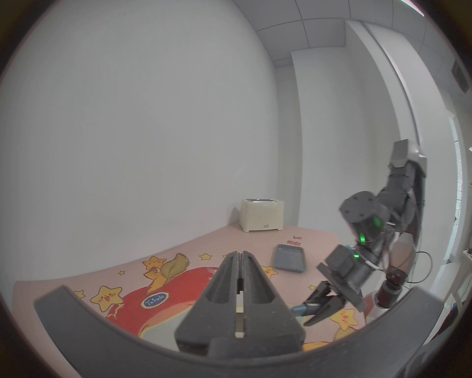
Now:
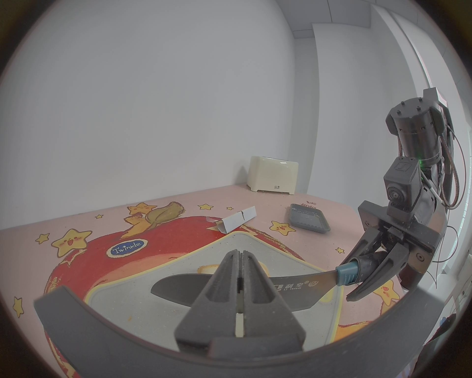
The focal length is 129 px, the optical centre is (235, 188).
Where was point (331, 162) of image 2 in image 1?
[318, 187]
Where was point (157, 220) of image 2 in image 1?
[170, 274]
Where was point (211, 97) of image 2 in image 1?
[202, 155]
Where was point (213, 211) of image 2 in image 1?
[212, 261]
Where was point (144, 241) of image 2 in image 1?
[166, 294]
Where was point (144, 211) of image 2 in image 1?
[157, 265]
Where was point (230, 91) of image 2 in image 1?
[218, 144]
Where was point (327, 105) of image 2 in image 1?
[310, 134]
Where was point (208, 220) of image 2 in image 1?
[209, 271]
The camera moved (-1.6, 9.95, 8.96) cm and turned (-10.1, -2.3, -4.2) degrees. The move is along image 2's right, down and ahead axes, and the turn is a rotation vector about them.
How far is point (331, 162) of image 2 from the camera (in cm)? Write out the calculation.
Match in image 1: (318, 187)
Lens distortion: too large to triangulate
Depth ≈ 107.4 cm
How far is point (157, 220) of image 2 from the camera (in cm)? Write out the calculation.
Match in image 1: (170, 274)
Lens distortion: too large to triangulate
Depth ≈ 23.8 cm
